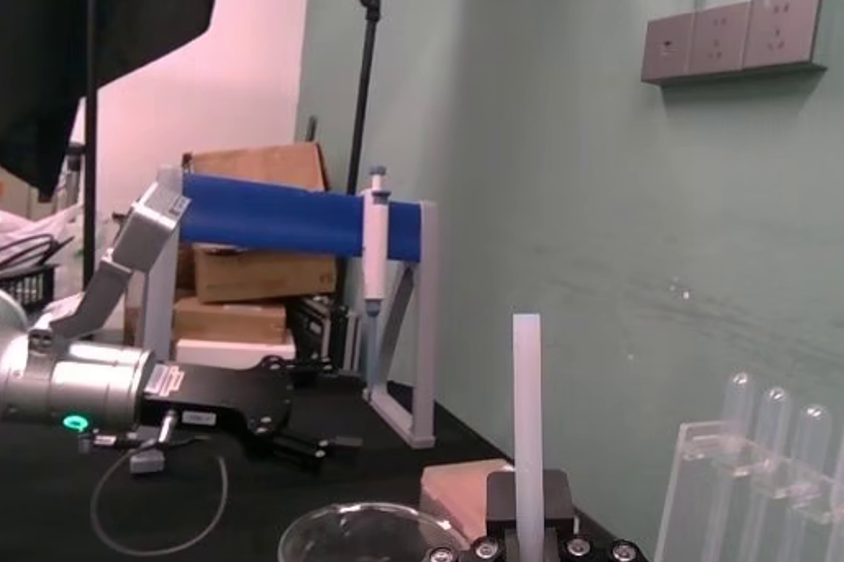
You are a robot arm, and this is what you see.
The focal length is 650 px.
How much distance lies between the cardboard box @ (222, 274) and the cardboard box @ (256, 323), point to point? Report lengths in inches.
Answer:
About 7.4 inches
